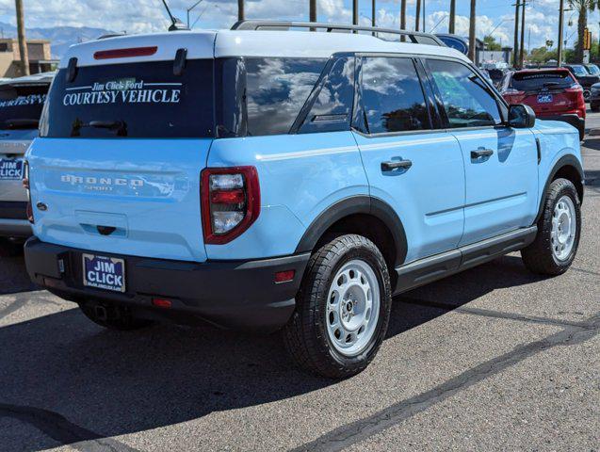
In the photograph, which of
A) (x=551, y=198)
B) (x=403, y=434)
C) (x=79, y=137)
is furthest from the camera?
(x=551, y=198)

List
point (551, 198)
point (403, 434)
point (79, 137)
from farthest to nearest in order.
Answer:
1. point (551, 198)
2. point (79, 137)
3. point (403, 434)

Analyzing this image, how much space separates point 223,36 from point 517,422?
2.45 meters

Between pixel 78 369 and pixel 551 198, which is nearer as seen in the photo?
pixel 78 369

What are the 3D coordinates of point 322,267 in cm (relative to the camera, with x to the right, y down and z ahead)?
(12, 23, 397)

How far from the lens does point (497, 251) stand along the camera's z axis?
555 centimetres

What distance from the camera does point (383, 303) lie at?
444 centimetres

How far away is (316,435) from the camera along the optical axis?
11.8 ft

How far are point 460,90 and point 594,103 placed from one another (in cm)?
2834

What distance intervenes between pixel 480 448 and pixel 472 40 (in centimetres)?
4254

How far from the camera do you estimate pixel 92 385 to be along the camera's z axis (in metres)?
4.28

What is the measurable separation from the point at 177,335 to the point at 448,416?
84.2 inches

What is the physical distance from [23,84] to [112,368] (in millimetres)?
3614

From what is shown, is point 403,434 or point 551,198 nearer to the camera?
point 403,434

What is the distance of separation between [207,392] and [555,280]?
351 centimetres

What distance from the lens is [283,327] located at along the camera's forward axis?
4047 mm

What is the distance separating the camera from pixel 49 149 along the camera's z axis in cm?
432

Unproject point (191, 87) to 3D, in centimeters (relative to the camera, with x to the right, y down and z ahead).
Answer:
(-56, -72, 382)

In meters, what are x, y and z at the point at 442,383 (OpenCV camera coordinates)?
(0.80, 0.89, 4.16)

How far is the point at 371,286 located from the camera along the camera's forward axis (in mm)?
4410

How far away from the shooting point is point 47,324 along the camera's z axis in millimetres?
5457

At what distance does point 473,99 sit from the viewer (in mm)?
5465

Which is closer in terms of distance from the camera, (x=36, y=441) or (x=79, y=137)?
(x=36, y=441)
